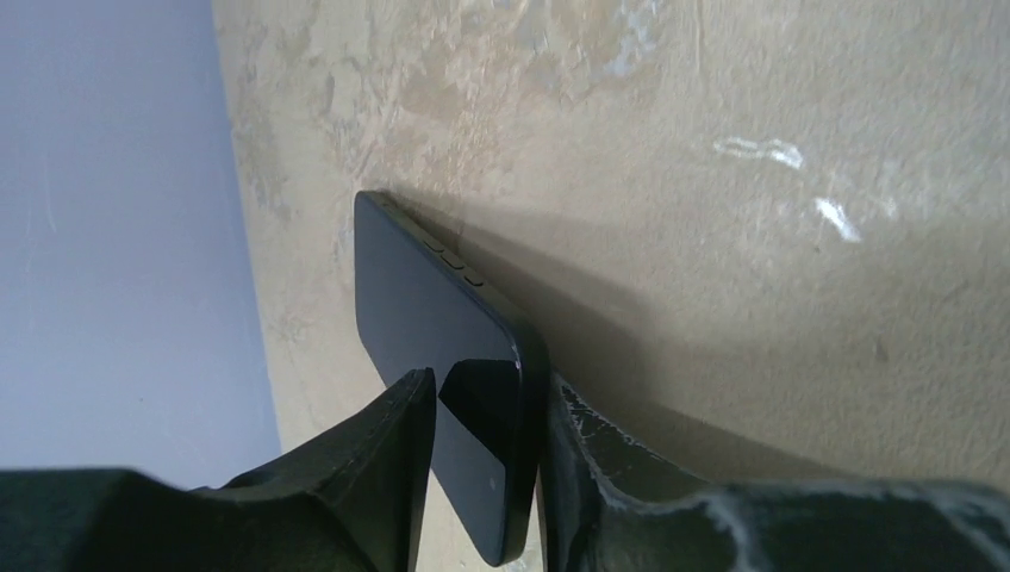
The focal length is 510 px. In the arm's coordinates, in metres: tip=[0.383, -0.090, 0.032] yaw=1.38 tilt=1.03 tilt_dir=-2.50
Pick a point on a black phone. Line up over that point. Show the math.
Black phone: pixel (440, 322)
Where the gripper would land: (485, 377)
Offset right in the picture ≈ -0.017 m
Offset up in the picture ≈ 0.014 m
Picture right, in the arm's axes = (cos(yaw), sin(yaw)) = (cos(1.38), sin(1.38)) = (0.190, 0.982)
Picture up, in the arm's axes = (-sin(yaw), cos(yaw)) = (-0.982, 0.190)
Move = offset right * picture right + offset up * picture up = -0.017 * (0.190, 0.982) + 0.014 * (-0.982, 0.190) = (-0.017, -0.014) m
New position = tip + move = (0.383, -0.090) + (-0.017, -0.014) = (0.366, -0.104) m
Length of the move = sqrt((-0.017)^2 + (-0.014)^2) = 0.022 m
Already lined up (within 0.02 m)? 0.022 >= 0.02, so no
